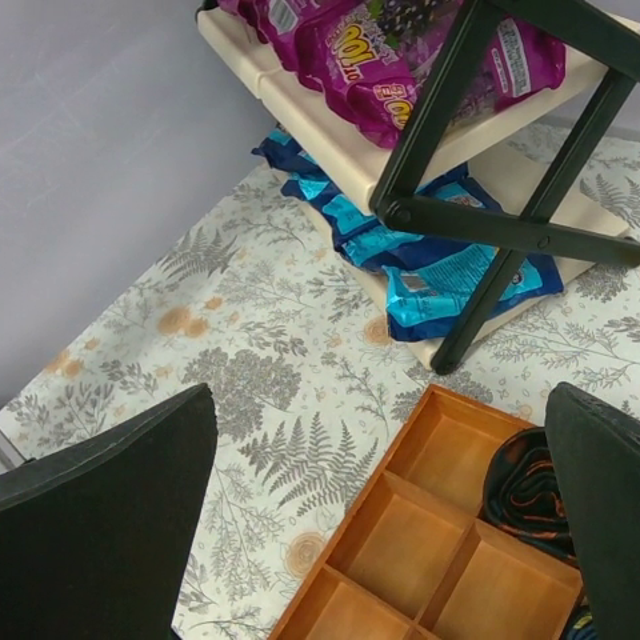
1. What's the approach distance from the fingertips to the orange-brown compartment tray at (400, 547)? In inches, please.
around 3.2 inches
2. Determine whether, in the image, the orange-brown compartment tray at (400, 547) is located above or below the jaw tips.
below
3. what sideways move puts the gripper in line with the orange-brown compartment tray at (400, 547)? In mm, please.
15 millimeters right
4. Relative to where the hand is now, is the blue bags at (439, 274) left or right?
right
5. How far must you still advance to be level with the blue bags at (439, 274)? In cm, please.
around 31.3 centimeters
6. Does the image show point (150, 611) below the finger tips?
yes
